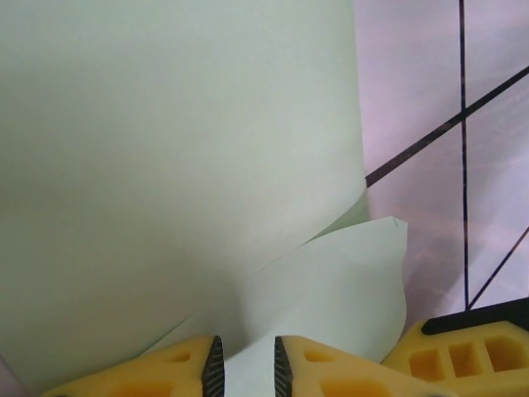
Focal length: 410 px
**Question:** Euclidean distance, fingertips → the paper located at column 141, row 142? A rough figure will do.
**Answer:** My estimate: 5 centimetres.

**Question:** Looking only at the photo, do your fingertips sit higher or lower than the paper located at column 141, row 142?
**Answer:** The fingertips are lower in the photo.

